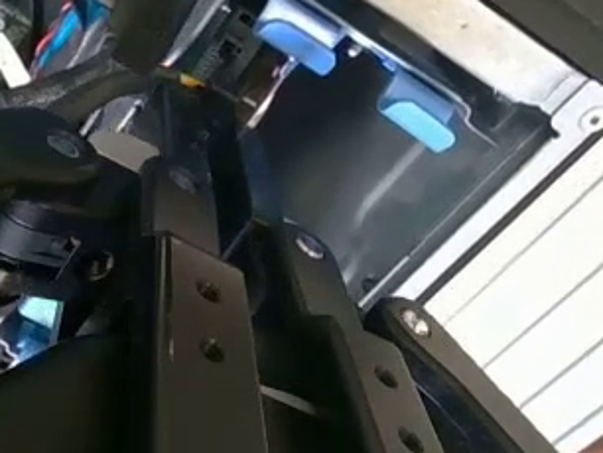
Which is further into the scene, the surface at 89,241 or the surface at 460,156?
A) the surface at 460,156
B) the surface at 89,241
A
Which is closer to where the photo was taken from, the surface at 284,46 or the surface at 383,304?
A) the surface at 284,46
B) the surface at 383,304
B
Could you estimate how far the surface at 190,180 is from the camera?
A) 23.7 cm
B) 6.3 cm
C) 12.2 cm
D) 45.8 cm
C
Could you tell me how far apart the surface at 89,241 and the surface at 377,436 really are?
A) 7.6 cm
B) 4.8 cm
B
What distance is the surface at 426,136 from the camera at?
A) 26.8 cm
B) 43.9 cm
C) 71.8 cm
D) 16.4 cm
D
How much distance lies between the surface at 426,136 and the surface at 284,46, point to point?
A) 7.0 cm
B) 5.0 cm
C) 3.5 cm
C
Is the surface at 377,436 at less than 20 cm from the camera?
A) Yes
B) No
A
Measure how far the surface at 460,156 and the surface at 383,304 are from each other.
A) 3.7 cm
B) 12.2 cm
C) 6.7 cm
C
